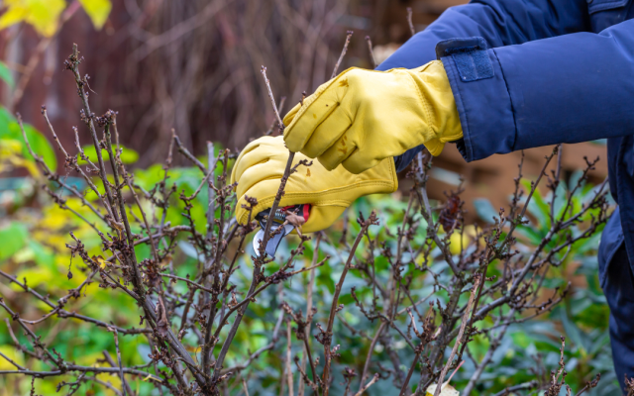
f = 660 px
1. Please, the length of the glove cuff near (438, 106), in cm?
10.1 cm
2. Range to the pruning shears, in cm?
82.0 cm
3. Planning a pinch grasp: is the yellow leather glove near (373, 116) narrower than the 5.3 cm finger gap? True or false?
false
